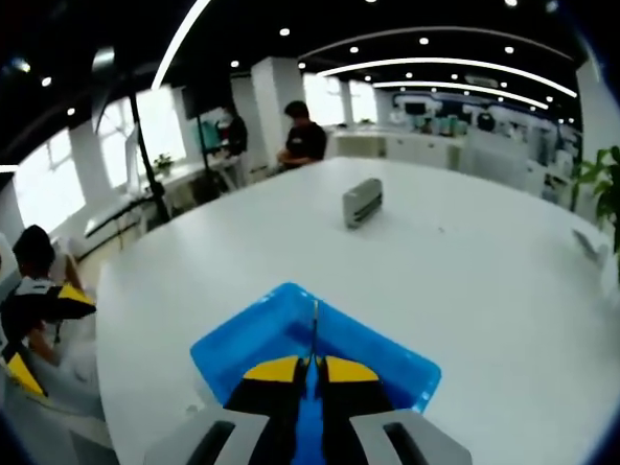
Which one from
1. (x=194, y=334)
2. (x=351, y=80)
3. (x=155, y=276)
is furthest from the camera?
(x=351, y=80)

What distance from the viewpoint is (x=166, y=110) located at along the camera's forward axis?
115.67 inches

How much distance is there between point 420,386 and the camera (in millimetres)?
116

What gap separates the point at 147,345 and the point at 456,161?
3.10 metres

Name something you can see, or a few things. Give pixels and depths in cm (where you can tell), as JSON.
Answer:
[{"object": "blue container", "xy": [220, 349], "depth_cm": 17.0}, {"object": "tweezers", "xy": [314, 335]}]

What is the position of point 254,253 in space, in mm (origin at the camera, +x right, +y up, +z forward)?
(-98, -36, 380)

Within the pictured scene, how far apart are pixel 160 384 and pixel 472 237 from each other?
53.2cm

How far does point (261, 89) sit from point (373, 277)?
4024 mm

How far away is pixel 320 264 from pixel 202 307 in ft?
0.61

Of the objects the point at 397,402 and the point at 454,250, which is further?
the point at 454,250

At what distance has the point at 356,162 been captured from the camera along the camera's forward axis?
98.0 centimetres

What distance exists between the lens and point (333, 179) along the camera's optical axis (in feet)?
2.43

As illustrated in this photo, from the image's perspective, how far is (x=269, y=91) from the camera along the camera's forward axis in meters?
3.16

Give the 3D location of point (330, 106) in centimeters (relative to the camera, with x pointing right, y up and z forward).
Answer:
(51.9, 319.1, 490.1)

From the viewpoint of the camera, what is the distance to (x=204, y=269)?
14.01 inches

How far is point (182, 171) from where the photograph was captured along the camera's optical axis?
2.11m

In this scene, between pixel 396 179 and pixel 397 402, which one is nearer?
pixel 397 402

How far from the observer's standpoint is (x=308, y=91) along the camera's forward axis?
4346 millimetres
